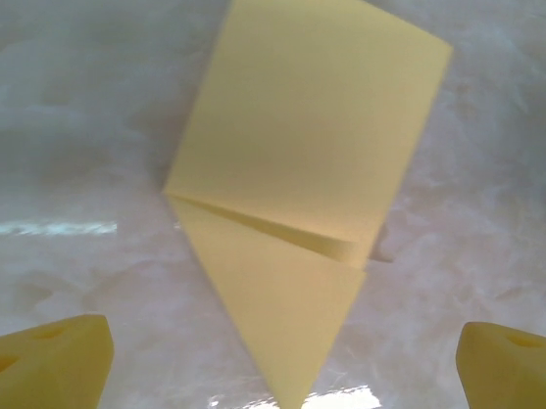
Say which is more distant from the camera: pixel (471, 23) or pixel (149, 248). Pixel (471, 23).
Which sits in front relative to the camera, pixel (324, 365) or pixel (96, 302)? Pixel (96, 302).
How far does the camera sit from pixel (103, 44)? 164 mm.
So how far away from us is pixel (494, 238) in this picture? 230 mm.
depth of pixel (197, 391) 178 mm.
